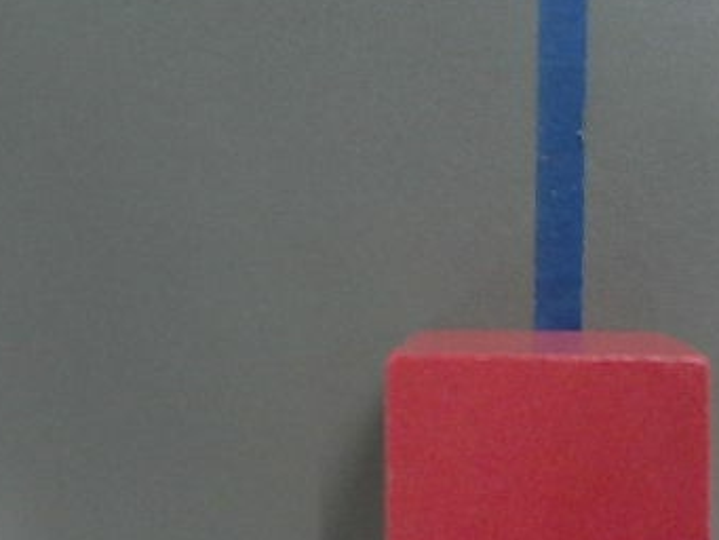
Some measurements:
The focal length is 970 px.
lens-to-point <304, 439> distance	205 millimetres
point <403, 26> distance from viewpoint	201 millimetres
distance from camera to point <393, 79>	202 millimetres
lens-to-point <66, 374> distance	212 millimetres
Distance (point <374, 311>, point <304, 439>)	31 millimetres
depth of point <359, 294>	203 millimetres
